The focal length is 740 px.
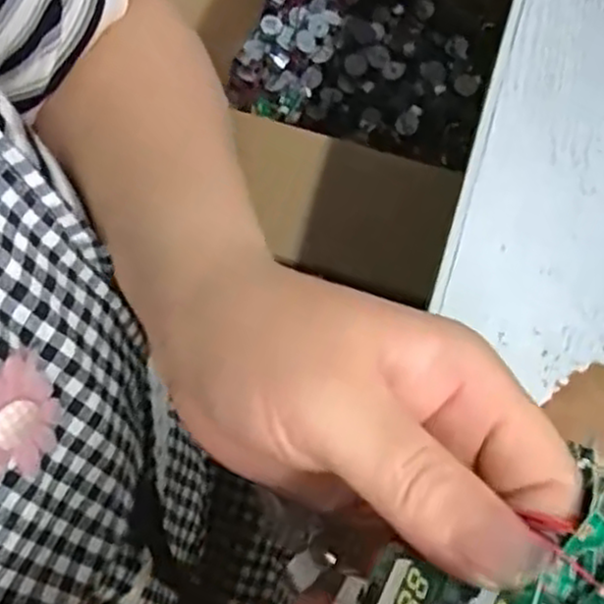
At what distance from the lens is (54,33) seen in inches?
10.77

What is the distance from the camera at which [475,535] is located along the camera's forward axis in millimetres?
157

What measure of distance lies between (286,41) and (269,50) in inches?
0.82

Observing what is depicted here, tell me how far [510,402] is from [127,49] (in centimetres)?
21.5

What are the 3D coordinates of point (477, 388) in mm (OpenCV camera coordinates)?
(44, 21, 181)

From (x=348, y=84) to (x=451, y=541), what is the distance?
64.5cm

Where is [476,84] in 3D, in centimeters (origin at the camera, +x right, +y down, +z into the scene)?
(18.1, -22.4, 72.8)

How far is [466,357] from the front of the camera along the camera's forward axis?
18.3 centimetres

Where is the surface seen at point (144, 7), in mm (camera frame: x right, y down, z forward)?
(-68, -129, 316)

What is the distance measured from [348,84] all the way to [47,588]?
1.940ft

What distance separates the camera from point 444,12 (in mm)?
788

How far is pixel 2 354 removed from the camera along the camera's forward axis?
0.222 m

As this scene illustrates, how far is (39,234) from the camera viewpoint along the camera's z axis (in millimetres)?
239

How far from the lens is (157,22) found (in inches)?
12.40

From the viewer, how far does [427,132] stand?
0.720 metres

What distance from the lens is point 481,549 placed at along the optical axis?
15.6 centimetres
